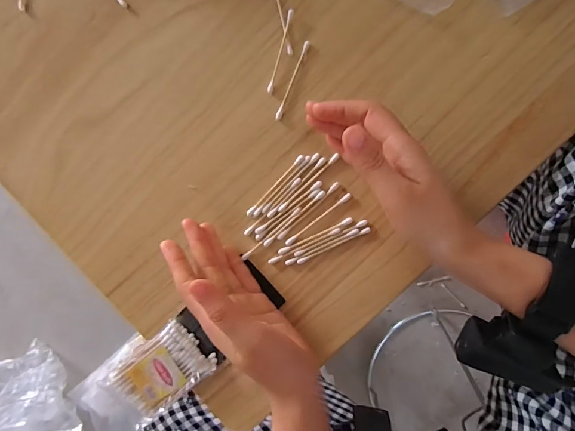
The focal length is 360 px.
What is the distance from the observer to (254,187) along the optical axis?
1.053 feet

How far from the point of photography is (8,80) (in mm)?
350

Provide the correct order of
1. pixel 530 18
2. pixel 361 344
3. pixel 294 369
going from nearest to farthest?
pixel 294 369, pixel 530 18, pixel 361 344

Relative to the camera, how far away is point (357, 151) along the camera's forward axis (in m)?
0.225

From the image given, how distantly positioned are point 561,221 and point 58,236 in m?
0.430

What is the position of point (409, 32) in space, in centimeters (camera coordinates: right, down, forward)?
(10.0, -14.8, 28.9)

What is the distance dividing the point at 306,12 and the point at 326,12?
1.7cm

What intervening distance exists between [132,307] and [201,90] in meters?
0.205

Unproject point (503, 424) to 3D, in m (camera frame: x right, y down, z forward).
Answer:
(0.212, 0.205, 0.338)

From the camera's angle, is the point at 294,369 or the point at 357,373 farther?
the point at 357,373

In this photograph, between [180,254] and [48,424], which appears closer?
[180,254]

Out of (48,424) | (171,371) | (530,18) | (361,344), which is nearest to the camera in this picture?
(530,18)

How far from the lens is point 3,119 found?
1.161ft

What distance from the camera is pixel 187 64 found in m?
0.319

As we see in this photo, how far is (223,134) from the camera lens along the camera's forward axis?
1.047ft

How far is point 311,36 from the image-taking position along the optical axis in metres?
0.304

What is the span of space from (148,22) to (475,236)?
318 millimetres

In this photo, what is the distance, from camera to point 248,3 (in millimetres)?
313

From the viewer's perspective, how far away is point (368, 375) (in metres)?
0.759

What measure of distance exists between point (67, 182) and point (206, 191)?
0.422 ft

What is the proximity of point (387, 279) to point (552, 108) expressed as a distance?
189mm

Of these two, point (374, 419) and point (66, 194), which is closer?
point (374, 419)

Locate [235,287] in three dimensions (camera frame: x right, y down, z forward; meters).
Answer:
(-0.041, 0.059, 0.299)
